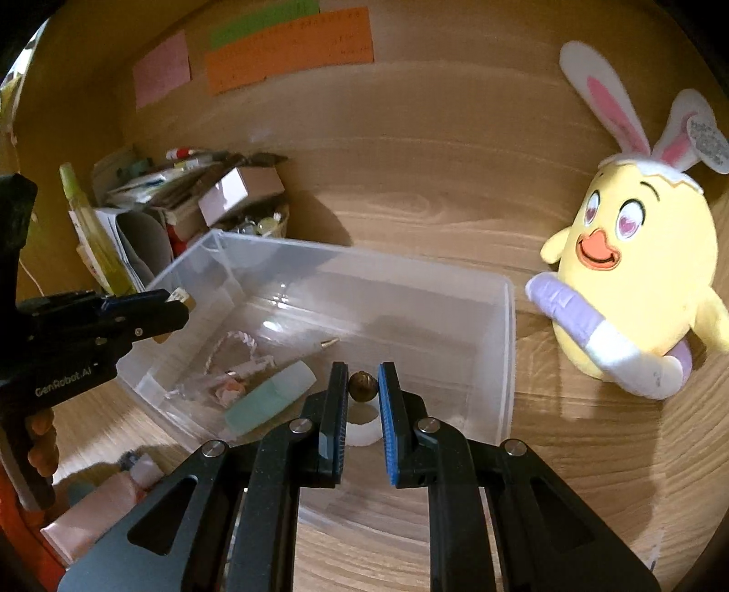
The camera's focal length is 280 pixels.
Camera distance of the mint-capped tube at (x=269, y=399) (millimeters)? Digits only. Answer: 177
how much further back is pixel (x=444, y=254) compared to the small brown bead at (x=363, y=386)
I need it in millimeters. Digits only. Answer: 179
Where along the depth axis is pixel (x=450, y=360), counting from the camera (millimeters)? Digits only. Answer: 207
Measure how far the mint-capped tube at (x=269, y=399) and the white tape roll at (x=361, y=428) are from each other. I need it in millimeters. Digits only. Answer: 71
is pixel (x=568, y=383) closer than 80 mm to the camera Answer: no
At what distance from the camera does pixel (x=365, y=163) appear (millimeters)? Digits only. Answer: 263
